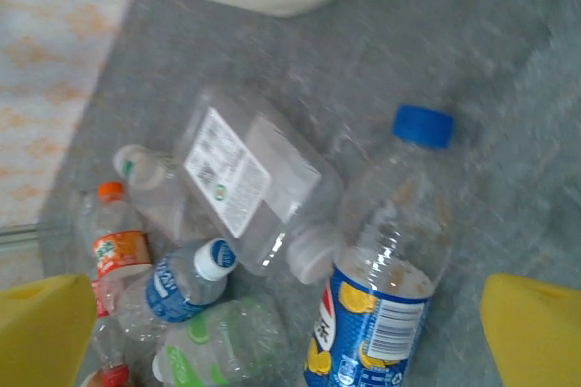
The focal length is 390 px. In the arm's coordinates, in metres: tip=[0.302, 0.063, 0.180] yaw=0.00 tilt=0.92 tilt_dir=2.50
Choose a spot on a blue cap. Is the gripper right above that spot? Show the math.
Blue cap: pixel (424, 127)
Where the gripper would land: (505, 220)
Gap right in the image: about -0.026 m
Gap up in the image: about 0.049 m
Image right, in the arm's axes = (cos(yaw), sin(yaw)) = (cos(0.00), sin(0.00)) = (1.000, 0.000)
Image up, in the arm's axes = (-sin(yaw), cos(yaw)) = (0.000, 1.000)
Move = gap right * image right + gap up * image up = -0.026 * (1.000, 0.000) + 0.049 * (0.000, 1.000) = (-0.026, 0.049) m
New position = tip + move = (0.302, 0.063) + (-0.026, 0.049) = (0.276, 0.112) m
Length of the move = sqrt((-0.026)^2 + 0.049^2) = 0.055 m
Lined up (within 0.02 m)? 0.055 >= 0.02, so no
